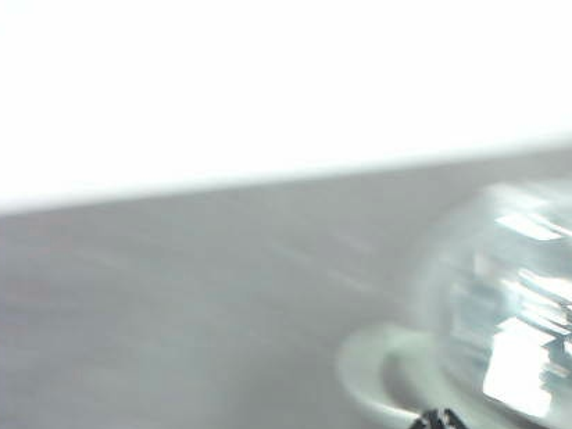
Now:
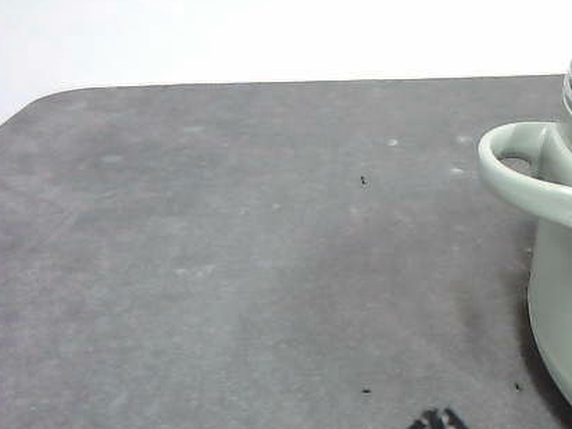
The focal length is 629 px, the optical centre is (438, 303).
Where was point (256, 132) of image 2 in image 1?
[166, 253]
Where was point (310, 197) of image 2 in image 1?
[223, 326]
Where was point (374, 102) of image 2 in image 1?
[275, 207]
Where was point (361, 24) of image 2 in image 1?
[257, 132]
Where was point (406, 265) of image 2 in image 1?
[312, 393]
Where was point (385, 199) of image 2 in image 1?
[291, 321]
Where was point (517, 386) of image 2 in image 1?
out of view
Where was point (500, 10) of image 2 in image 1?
[383, 111]
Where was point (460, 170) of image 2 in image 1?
[356, 281]
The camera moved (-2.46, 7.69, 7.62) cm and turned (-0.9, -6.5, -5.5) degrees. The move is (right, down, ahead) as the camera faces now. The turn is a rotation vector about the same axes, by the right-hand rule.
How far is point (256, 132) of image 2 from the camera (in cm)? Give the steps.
Same point in image 1: (166, 253)
Lens distortion: small
Without the rotation = (166, 253) rotated by (0.9, 6.5, 5.5) degrees = (253, 224)
Shift in y = 224 - 132 = 92 px
Pixels from centre = 224 - 303 = -79 px
Depth = (focal length × move down - pixels from centre × move ahead) / shift = (629 × 7.69 - (-79) × 7.62) / 92 = (4837.01 - (-601.98)) / 92 = 5438.99 / 92 = 59.1 cm
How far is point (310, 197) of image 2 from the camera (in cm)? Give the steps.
Same point in image 1: (223, 326)
Lens distortion: small
Without the rotation = (223, 326) rotated by (0.9, 6.5, 5.5) degrees = (299, 299)
Shift in y = 299 - 197 = 102 px
Pixels from centre = 299 - 303 = -4 px
Depth = (focal length × move down - pixels from centre × move ahead) / shift = (629 × 7.69 - (-4) × 7.62) / 102 = (4837.01 - (-30.48)) / 102 = 4867.49 / 102 = 47.7 cm
